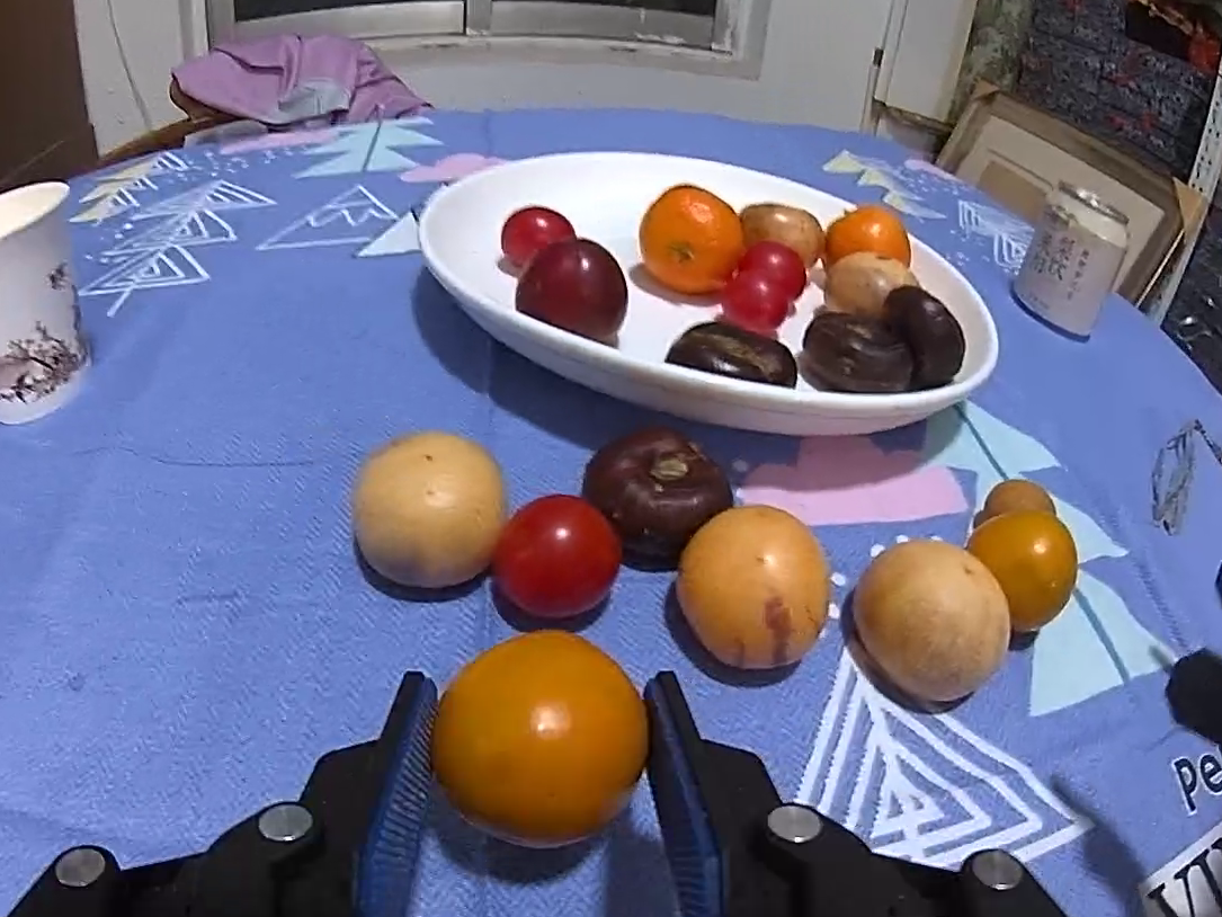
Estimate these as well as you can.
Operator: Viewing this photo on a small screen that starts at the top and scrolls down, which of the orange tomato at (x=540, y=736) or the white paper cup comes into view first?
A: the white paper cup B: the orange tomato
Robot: A: the white paper cup
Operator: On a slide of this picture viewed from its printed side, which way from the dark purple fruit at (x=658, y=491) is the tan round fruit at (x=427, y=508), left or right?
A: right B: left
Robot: B: left
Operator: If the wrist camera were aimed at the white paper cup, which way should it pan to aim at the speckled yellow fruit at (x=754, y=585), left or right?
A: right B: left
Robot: A: right
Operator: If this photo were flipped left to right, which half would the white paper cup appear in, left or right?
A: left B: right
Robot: B: right
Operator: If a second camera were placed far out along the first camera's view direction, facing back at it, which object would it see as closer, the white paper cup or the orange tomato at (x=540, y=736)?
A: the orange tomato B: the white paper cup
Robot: B: the white paper cup
